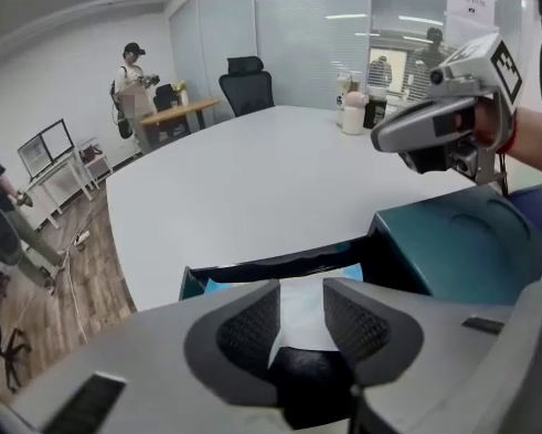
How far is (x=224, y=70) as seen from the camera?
1.554 m

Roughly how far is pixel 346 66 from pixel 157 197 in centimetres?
140.2

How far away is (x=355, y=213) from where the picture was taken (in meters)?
0.233

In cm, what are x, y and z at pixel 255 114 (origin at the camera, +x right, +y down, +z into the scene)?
(-9.2, -52.7, 76.6)

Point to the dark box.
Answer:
[251, 271]

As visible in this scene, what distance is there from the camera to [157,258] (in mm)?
218

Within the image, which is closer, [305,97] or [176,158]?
[176,158]

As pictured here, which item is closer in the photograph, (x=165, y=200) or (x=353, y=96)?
(x=165, y=200)

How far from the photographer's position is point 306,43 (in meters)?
0.885

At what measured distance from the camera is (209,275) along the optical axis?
161 mm

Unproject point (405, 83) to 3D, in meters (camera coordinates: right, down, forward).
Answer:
(0.871, -0.874, 0.666)

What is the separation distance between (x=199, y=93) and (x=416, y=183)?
9.775ft

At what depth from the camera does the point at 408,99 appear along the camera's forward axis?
2.357ft

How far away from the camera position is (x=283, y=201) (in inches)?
10.78

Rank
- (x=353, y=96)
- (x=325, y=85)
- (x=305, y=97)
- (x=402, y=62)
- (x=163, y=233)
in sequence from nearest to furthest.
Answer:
1. (x=163, y=233)
2. (x=353, y=96)
3. (x=402, y=62)
4. (x=325, y=85)
5. (x=305, y=97)

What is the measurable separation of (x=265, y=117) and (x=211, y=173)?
50.3 cm

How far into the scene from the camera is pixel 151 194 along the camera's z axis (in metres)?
0.335

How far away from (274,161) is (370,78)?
1149 millimetres
